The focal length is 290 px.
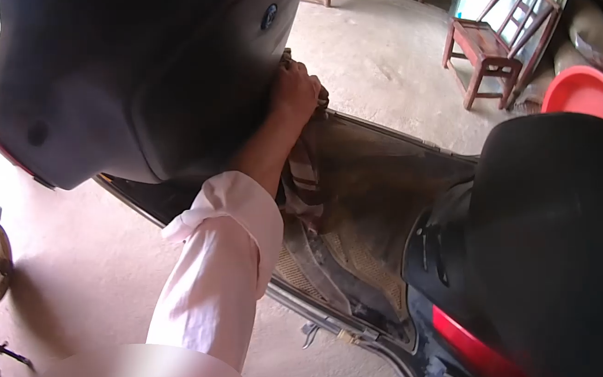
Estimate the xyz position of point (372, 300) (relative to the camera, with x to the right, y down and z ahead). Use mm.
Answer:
(139, 210, 496)

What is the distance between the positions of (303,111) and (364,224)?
0.27 meters

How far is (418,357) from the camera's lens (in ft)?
1.41

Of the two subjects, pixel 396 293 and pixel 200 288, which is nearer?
pixel 200 288

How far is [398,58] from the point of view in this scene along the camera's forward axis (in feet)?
4.37

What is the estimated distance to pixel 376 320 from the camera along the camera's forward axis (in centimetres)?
47.8

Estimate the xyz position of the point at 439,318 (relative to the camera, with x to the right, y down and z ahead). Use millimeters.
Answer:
(234, 214, 394)

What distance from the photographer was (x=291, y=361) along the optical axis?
2.197 ft

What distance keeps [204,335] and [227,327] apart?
0.067ft

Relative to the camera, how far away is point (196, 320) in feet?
0.62

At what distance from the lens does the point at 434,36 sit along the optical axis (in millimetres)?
1479

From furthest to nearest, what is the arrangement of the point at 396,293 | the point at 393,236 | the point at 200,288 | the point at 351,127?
the point at 351,127, the point at 393,236, the point at 396,293, the point at 200,288

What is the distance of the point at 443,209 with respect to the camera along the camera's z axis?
0.47 meters

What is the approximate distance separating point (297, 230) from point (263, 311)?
318 millimetres

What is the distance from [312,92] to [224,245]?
0.30 meters

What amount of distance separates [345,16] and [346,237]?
60.47 inches

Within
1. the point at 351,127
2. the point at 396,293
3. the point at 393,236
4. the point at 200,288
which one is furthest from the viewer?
the point at 351,127

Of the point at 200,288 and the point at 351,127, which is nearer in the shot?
the point at 200,288

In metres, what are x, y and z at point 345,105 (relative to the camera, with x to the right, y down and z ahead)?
(0.189, -0.340, 1.142)

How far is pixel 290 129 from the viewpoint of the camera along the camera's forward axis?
390 millimetres

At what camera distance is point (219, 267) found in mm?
220

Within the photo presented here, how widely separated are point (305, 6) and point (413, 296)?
176.8 centimetres
